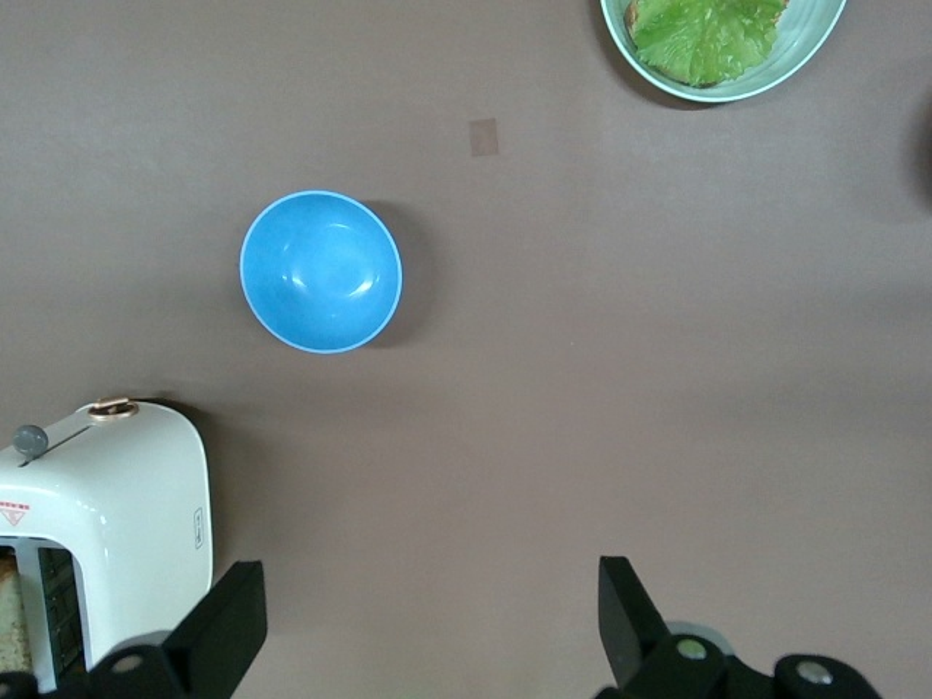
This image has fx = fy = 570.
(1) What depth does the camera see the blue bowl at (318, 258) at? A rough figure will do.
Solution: Approximately 51 centimeters.
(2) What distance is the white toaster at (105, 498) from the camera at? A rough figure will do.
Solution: About 43 centimeters.
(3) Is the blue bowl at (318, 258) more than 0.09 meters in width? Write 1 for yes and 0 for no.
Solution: 1
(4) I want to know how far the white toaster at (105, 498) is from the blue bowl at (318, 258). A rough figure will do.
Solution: Straight line: 26 centimeters.
